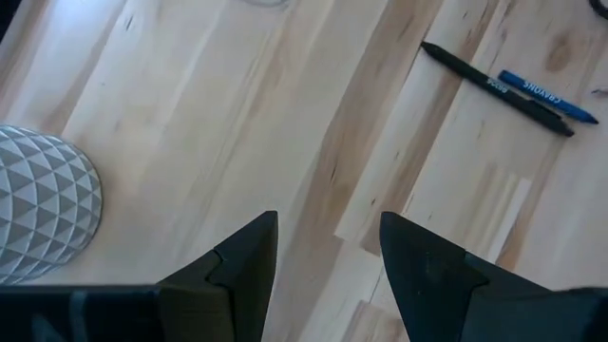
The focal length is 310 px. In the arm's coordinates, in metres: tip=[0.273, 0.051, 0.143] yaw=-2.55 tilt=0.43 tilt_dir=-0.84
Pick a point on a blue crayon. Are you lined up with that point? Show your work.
Blue crayon: pixel (526, 86)
Going straight down, the gripper lands at: (330, 210)
Gap right in the image: about 0.165 m
Gap up in the image: about 0.100 m
Image right, in the arm's axes = (cos(yaw), sin(yaw)) = (cos(-2.55), sin(-2.55)) = (-0.830, -0.558)
Image up, in the arm's axes = (-sin(yaw), cos(yaw)) = (0.558, -0.830)
Move = gap right * image right + gap up * image up = 0.165 * (-0.830, -0.558) + 0.100 * (0.558, -0.830) = (-0.081, -0.175) m
New position = tip + move = (0.273, 0.051) + (-0.081, -0.175) = (0.192, -0.124) m
Distance to move = sqrt((-0.081)^2 + (-0.175)^2) = 0.193 m
Lined up (within 0.02 m)? 0.193 >= 0.02, so no
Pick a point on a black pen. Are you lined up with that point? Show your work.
Black pen: pixel (533, 109)
Going straight down, the gripper lands at: (330, 210)
Gap right in the image: about 0.169 m
Gap up in the image: about 0.081 m
Image right, in the arm's axes = (cos(yaw), sin(yaw)) = (cos(-2.55), sin(-2.55)) = (-0.830, -0.558)
Image up, in the arm's axes = (-sin(yaw), cos(yaw)) = (0.558, -0.830)
Move = gap right * image right + gap up * image up = 0.169 * (-0.830, -0.558) + 0.081 * (0.558, -0.830) = (-0.095, -0.162) m
New position = tip + move = (0.273, 0.051) + (-0.095, -0.162) = (0.178, -0.111) m
Distance to move = sqrt((-0.095)^2 + (-0.162)^2) = 0.188 m
Lined up (within 0.02 m)? 0.188 >= 0.02, so no
